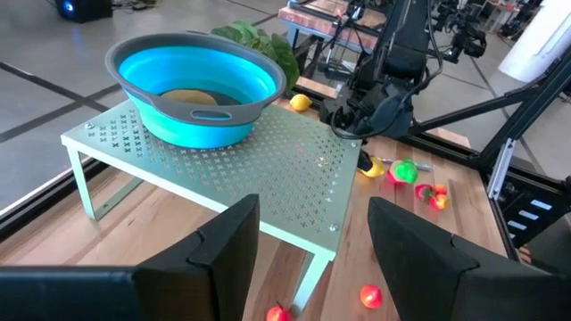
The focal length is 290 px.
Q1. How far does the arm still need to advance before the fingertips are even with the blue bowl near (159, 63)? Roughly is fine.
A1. About 0.31 meters

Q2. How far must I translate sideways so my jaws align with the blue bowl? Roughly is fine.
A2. Left: 0.18 meters

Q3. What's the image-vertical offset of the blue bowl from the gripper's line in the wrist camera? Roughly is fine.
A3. Up: 0.05 meters

